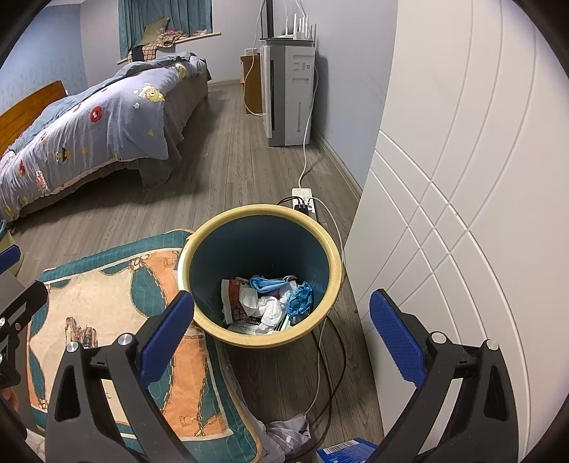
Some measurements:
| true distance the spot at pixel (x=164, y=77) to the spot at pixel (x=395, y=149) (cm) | 110.7 |
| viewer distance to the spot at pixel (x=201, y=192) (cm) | 87.3 |
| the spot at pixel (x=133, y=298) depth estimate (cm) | 30.3 |
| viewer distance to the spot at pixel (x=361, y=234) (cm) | 49.5 |
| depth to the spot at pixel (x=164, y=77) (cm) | 77.1 |
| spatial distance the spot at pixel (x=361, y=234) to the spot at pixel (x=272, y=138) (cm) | 83.3 |
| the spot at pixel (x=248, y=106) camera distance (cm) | 150.7 |
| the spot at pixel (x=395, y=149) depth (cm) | 31.1 |
